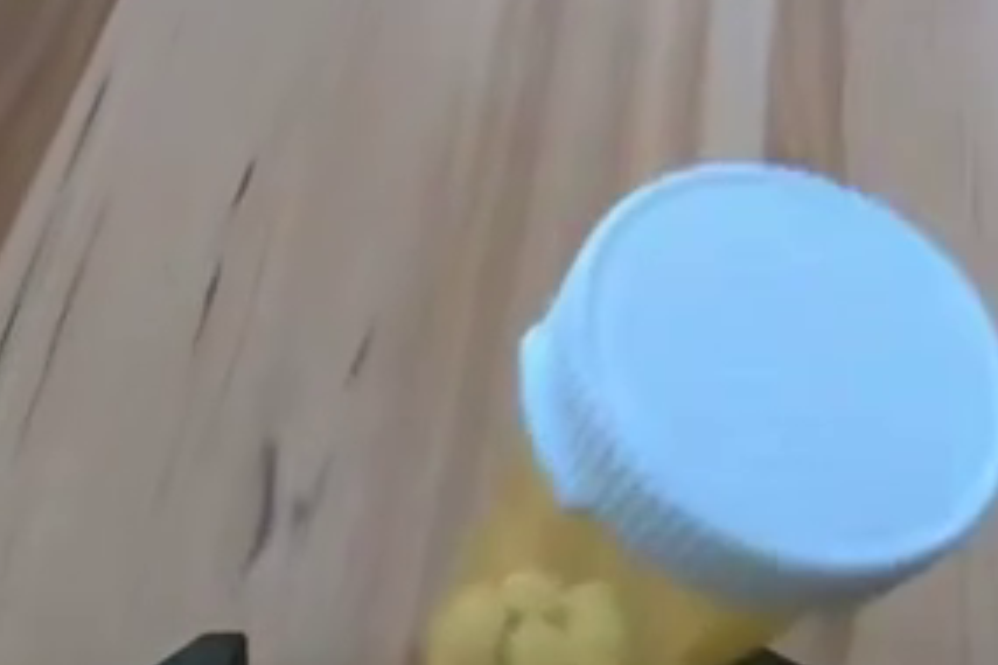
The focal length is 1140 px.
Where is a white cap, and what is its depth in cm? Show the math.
Position in the image: (761, 362)
Opposite edges: (579, 257), (976, 526)
Apparent size = sqrt((976 - 579)^2 + (526 - 257)^2) = 480 px
Physical size: about 2.5 cm
Distance from the camera = focal length * physical size / apparent size = 1140 * 2.5 / 480 = 5.9 cm
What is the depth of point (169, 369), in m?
0.127
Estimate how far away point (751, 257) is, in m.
0.064
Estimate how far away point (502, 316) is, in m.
0.136
